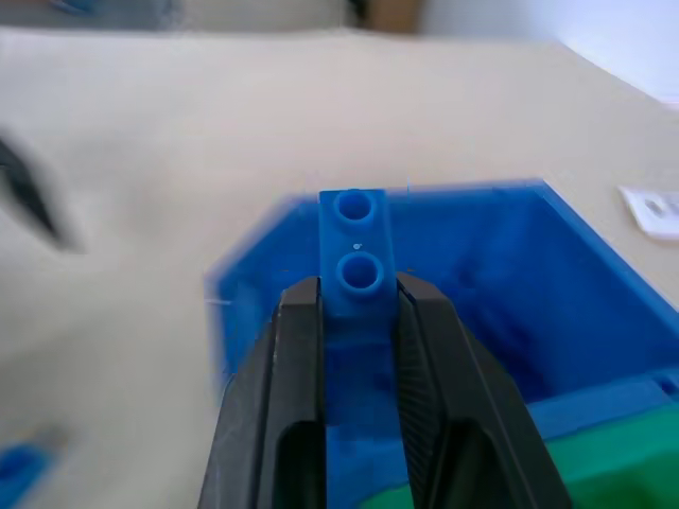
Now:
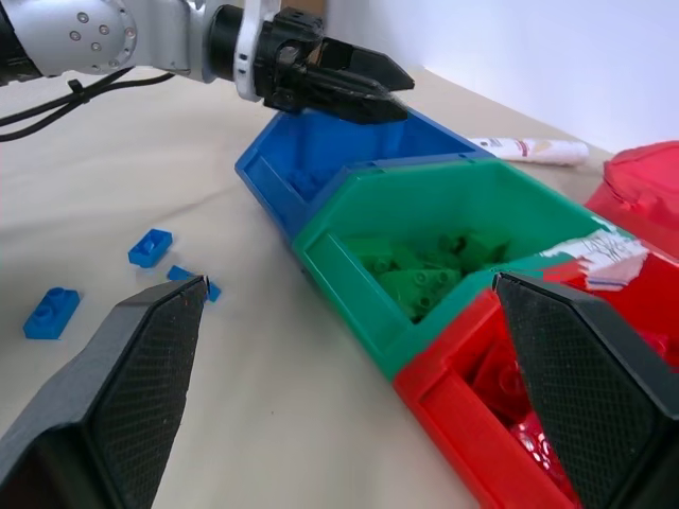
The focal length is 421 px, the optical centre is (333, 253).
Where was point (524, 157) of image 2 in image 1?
out of view
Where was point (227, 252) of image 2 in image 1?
[169, 484]
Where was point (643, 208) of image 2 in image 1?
out of view
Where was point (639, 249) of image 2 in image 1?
out of view
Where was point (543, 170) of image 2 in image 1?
out of view
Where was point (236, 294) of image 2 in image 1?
out of view
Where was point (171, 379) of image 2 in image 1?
on the gripper
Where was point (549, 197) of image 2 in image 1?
out of view
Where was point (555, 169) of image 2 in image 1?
out of view
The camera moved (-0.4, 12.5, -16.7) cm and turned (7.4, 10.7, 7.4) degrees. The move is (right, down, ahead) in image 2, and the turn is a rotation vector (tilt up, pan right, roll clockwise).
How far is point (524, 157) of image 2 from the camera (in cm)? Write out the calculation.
Match in image 1: out of view, so can't triangulate
Depth by eye ≈ 54.7 cm
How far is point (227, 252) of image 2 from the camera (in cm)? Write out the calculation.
Match in image 1: (169, 484)
Lens distortion: small
Without the rotation = (169, 484) rotated by (-7.4, -10.7, -7.4) degrees = (92, 618)
Parallax in y = 618 - 252 = 366 px
Pixels from centre = 618 - 253 = 365 px
Depth = (focal length * move down - pixels from centre * move ahead) / parallax = (421 * 12.5 - 365 * (-16.7)) / 366 = (5262.5 - (-6095.5)) / 366 = 11358 / 366 = 31.0 cm
